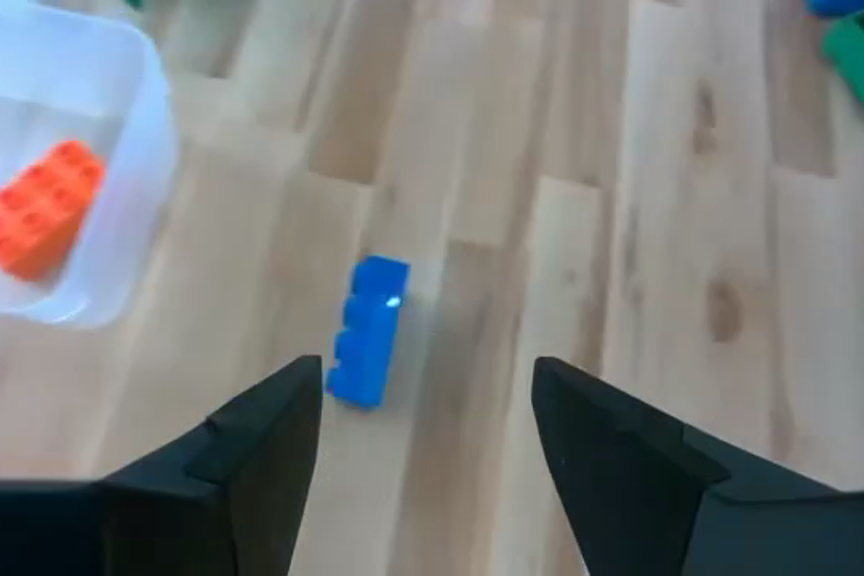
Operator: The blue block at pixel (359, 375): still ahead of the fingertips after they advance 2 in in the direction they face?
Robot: Yes
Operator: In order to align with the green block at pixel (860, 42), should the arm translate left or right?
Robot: Right!
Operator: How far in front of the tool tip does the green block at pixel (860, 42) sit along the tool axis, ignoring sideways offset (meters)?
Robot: 0.248 m along the approach axis.
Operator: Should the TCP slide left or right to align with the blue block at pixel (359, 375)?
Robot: The blue block at pixel (359, 375)? left.
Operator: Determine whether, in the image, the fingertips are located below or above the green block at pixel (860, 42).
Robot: In the image, the fingertips are below the green block at pixel (860, 42).
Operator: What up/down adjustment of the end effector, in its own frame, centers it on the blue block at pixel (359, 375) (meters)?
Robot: It's 0.052 m down.
